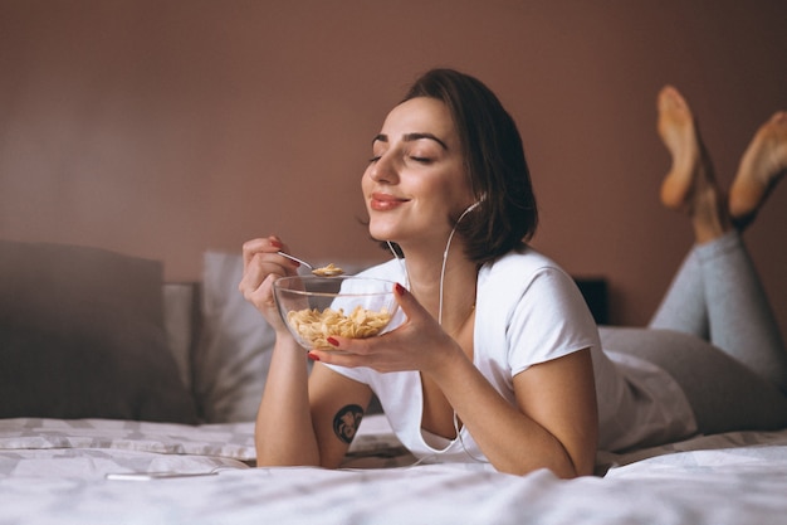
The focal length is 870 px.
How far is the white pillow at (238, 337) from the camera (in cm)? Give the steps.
Opposite edges: (238, 254), (225, 422)
Physical span ≈ 36.0 cm
Span in the image = √((238 − 225)² + (422 − 254)²) = 169 px
Depth = focal length × physical span ÷ span in the image = 870 × 36.0 ÷ 169 = 185.3 cm
